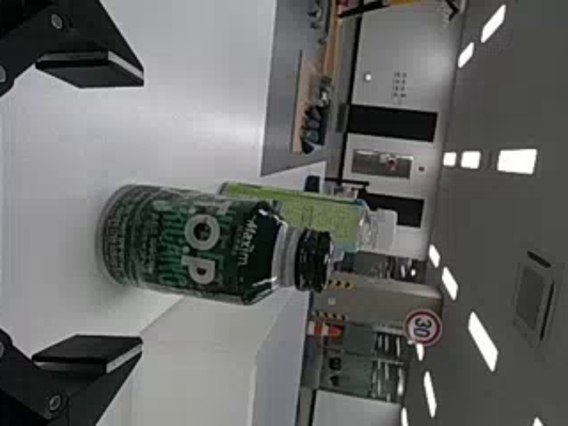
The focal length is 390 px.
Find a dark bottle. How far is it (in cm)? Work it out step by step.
Location: (189, 244)
Edges: (100, 230), (328, 264)
Size in pixels = √((328 − 100)² + (264 − 230)²) = 231 px
True size ≈ 13.6 cm
Distance = focal length × true size ÷ size in pixels = 390 × 13.6 ÷ 231 = 23.0 cm
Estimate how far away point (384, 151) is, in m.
11.189
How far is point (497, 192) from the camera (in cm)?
574.5
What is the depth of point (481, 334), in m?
5.423
